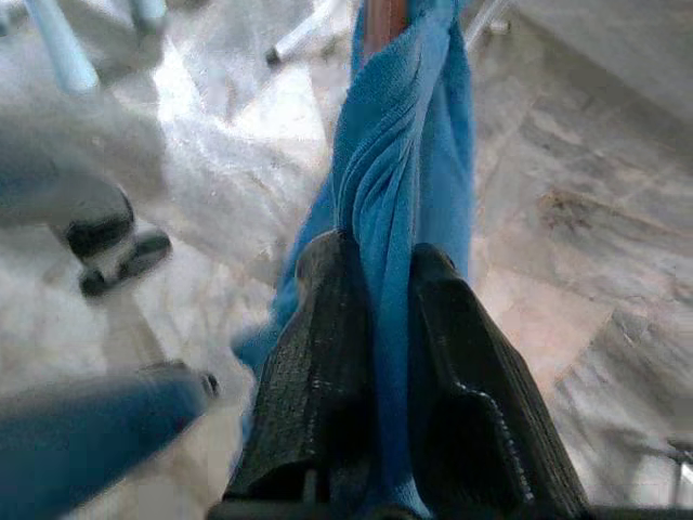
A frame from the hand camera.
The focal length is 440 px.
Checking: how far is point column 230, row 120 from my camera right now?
102.2 centimeters
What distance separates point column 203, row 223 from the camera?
95.0 centimeters
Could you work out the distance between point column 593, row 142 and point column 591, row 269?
40.1 centimeters
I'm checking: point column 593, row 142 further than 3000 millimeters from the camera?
No
